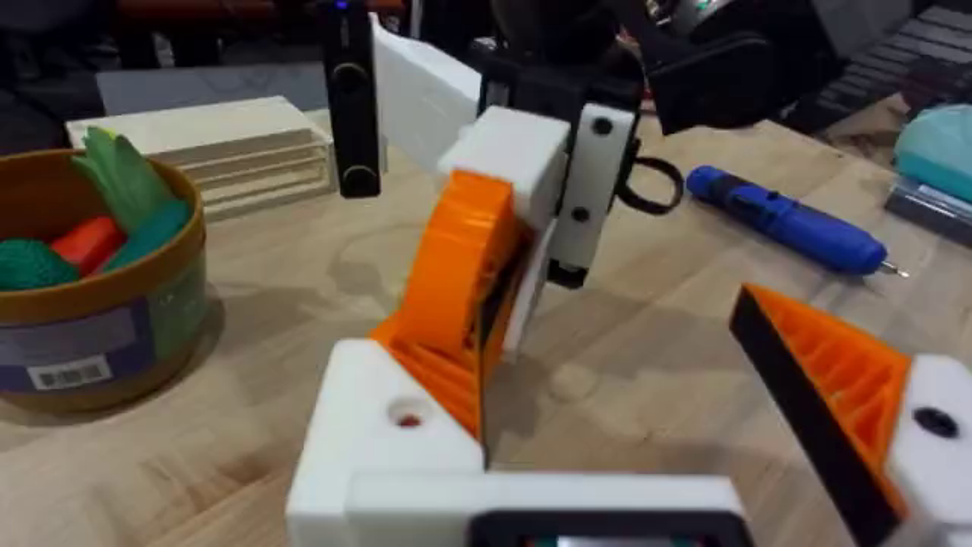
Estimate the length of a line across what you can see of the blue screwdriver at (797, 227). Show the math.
Actual span ≈ 4.4 cm
Edges: (788, 247), (807, 207)
Span in the image = √((807 - 788)² + (247 - 207)²) = 44 px
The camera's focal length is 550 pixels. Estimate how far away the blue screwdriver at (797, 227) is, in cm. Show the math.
Distance = focal length × actual span / span in the image = 550 × 4.4 / 44 = 55.0 cm
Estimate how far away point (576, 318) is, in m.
0.437
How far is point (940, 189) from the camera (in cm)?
66.6
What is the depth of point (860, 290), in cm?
53.6
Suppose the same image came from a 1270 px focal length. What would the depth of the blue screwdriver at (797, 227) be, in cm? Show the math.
Distance = focal length × actual span / span in the image = 1270 × 4.4 / 44 = 127.0 cm
